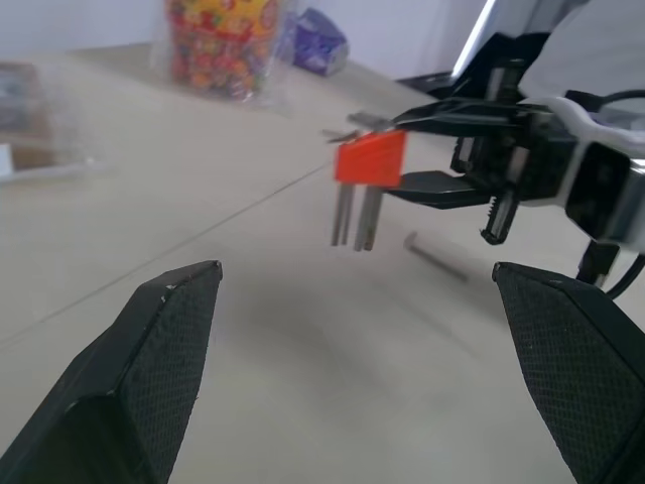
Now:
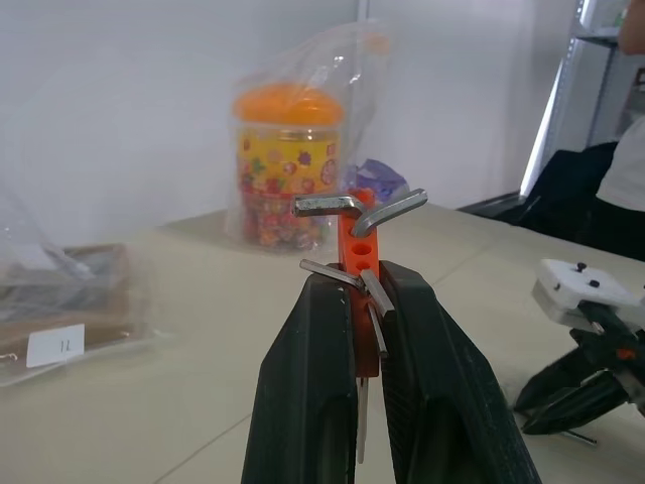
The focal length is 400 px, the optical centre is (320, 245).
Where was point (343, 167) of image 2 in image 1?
[283, 13]
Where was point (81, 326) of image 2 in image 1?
[5, 146]
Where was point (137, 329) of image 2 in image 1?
[69, 155]
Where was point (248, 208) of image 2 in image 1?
[179, 43]
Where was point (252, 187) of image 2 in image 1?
[183, 18]
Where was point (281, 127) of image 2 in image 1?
out of view
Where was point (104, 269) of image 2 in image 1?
[15, 90]
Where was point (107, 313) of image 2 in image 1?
[31, 136]
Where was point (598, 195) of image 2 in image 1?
[519, 84]
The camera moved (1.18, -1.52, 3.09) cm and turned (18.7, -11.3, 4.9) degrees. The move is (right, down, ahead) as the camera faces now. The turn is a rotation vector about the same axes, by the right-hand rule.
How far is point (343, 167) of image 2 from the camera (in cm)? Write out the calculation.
In image 1: (283, 13)
Lens distortion: small
With the camera's turn undone = (283, 13) rotated by (-18.7, 11.3, -4.9) degrees = (350, 165)
Disparity in x = 350 - 343 = 7 px, too small to triangulate
Depth by eye ≈ 54.3 cm
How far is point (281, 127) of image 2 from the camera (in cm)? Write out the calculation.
In image 1: out of view, so can't triangulate
Depth by eye ≈ 45.9 cm
